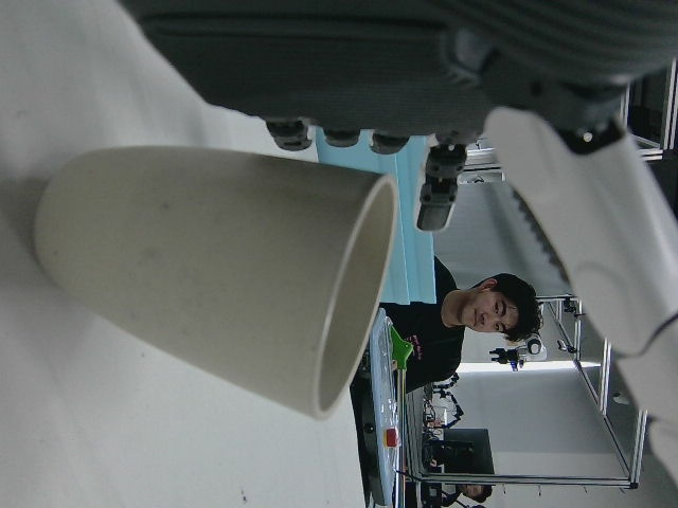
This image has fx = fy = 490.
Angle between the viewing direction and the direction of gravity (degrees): 77
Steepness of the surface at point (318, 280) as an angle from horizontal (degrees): 87
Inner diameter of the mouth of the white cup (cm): 7.5
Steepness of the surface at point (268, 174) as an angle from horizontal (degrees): 83
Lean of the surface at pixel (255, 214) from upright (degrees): 0
